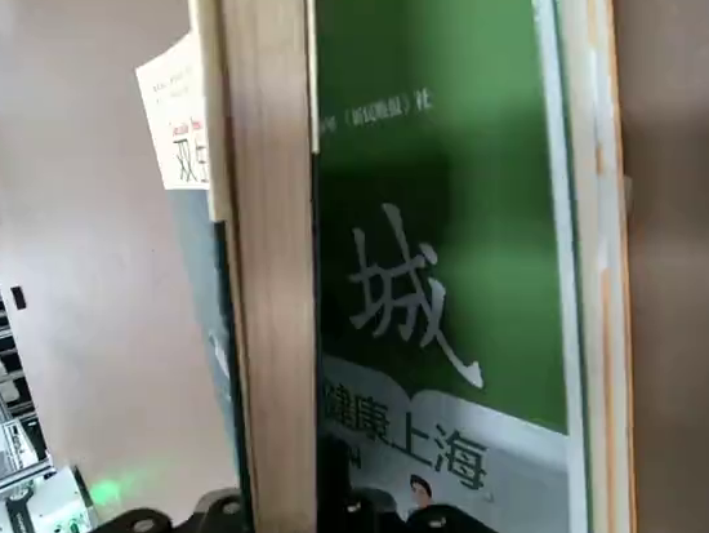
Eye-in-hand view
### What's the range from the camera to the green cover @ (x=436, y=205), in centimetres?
12.7

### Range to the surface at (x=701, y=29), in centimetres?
11.6

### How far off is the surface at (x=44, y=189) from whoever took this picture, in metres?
0.693

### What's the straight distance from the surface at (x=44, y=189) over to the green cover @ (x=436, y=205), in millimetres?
737

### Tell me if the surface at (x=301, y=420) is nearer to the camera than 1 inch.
no

